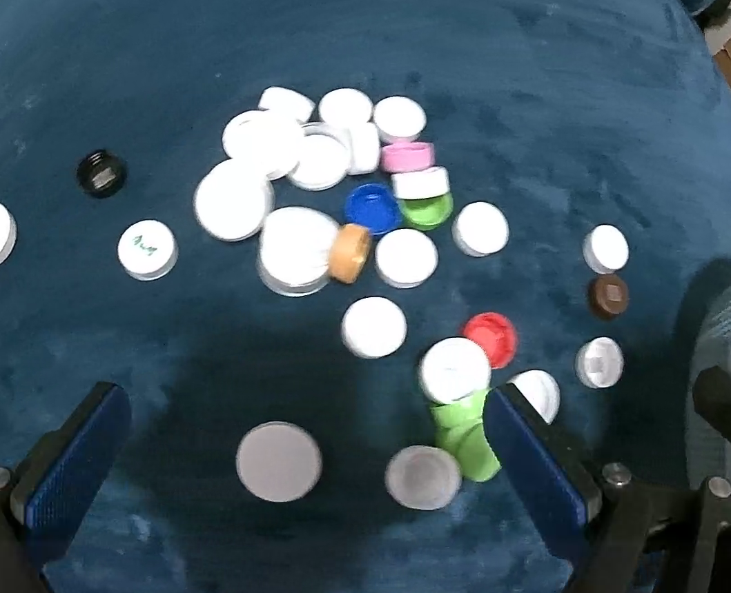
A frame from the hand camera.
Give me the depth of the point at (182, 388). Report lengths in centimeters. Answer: About 18.8 cm
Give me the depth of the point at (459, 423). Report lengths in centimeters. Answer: About 19.2 cm
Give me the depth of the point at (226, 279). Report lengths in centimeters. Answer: About 20.3 cm
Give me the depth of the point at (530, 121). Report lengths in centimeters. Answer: About 26.0 cm
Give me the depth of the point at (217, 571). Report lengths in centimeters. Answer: About 17.0 cm
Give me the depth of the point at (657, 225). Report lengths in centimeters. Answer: About 26.6 cm
